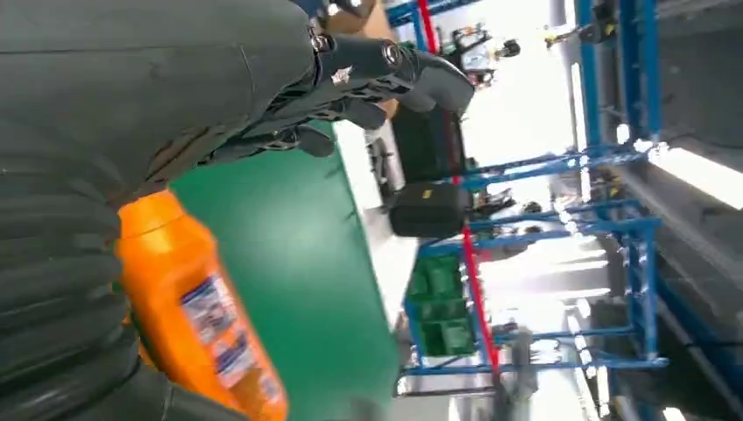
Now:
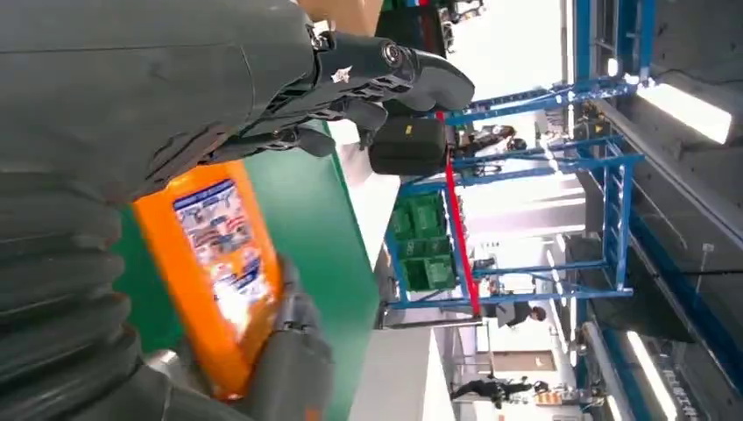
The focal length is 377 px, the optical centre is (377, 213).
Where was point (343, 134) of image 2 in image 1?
[365, 197]
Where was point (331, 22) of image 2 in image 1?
hidden
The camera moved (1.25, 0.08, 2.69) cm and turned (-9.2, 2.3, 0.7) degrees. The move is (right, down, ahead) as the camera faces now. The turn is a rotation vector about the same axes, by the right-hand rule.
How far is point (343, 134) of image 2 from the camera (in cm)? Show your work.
In image 1: (365, 197)
Lens distortion: small
With the camera's turn undone = (365, 197) rotated by (9.2, -2.3, -0.7) degrees = (349, 136)
Shift in x = 349 - 343 = 6 px, too small to triangulate
Estimated depth ~ 85.4 cm
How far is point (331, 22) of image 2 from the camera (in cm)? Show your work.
In image 1: hidden, so can't triangulate
Estimated depth ~ 76.5 cm
